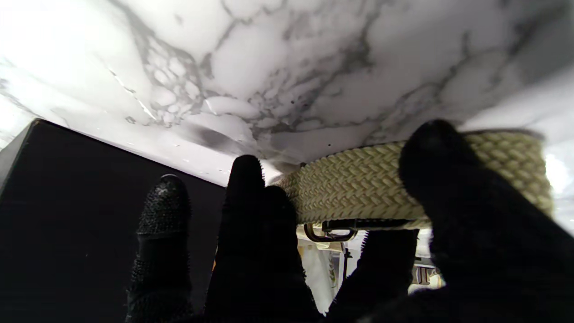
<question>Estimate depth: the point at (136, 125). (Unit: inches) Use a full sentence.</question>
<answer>The point at (136, 125) sits 4.9 inches from the camera.</answer>
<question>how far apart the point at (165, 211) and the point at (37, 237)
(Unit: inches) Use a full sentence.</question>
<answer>The straight-line distance between the point at (165, 211) and the point at (37, 237) is 3.5 inches.</answer>
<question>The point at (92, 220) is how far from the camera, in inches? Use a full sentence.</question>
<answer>The distance from the camera to the point at (92, 220) is 5.8 inches.</answer>
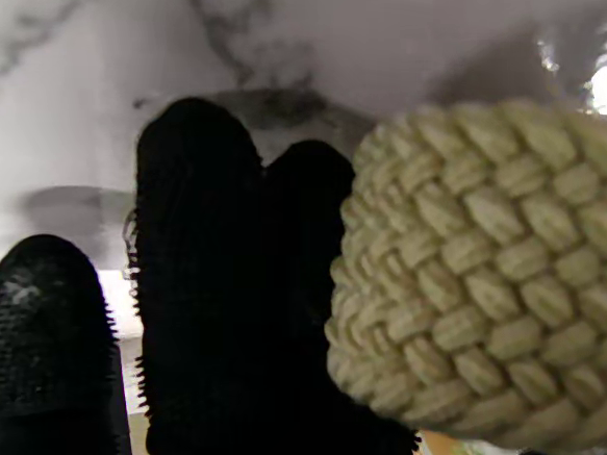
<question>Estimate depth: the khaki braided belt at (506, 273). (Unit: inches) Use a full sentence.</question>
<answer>The khaki braided belt at (506, 273) sits 2.3 inches from the camera.</answer>
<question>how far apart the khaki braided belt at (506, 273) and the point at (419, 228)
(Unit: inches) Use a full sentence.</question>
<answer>The straight-line distance between the khaki braided belt at (506, 273) and the point at (419, 228) is 0.4 inches.</answer>
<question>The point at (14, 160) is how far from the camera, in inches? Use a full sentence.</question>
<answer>The distance from the camera to the point at (14, 160) is 3.2 inches.</answer>
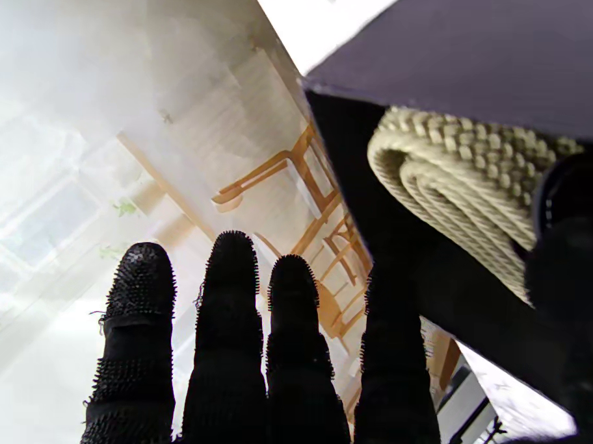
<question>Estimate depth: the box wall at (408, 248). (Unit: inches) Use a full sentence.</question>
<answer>The box wall at (408, 248) sits 7.5 inches from the camera.</answer>
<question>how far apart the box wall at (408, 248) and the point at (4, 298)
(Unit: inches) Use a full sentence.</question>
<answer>The straight-line distance between the box wall at (408, 248) and the point at (4, 298) is 16.1 inches.</answer>
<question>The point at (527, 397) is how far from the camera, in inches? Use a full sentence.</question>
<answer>The distance from the camera to the point at (527, 397) is 21.5 inches.</answer>
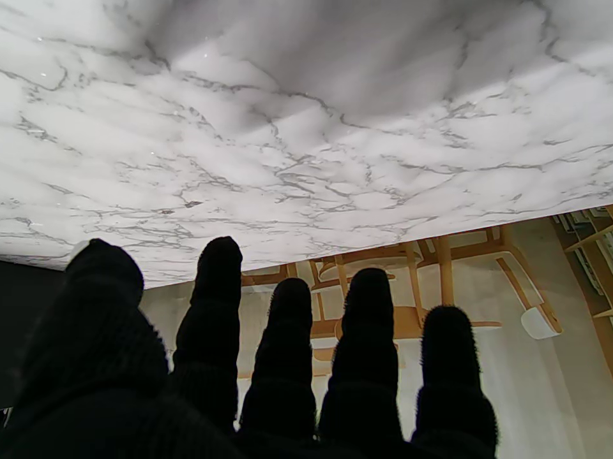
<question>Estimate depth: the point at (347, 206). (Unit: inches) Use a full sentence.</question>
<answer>The point at (347, 206) sits 11.5 inches from the camera.</answer>
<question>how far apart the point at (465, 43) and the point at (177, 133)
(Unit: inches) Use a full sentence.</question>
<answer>The straight-line distance between the point at (465, 43) and the point at (177, 133) is 4.7 inches.</answer>
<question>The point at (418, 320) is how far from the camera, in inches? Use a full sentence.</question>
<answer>The distance from the camera to the point at (418, 320) is 24.6 inches.</answer>
